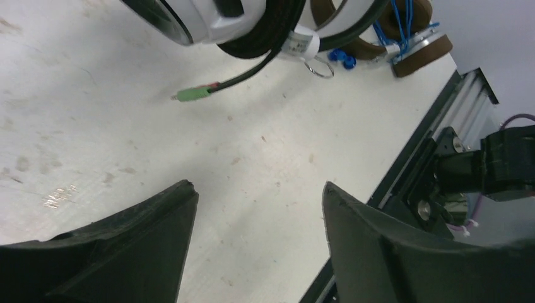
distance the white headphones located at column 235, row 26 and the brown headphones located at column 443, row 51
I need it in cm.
39.8 cm
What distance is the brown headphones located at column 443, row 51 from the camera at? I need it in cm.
38.8 cm
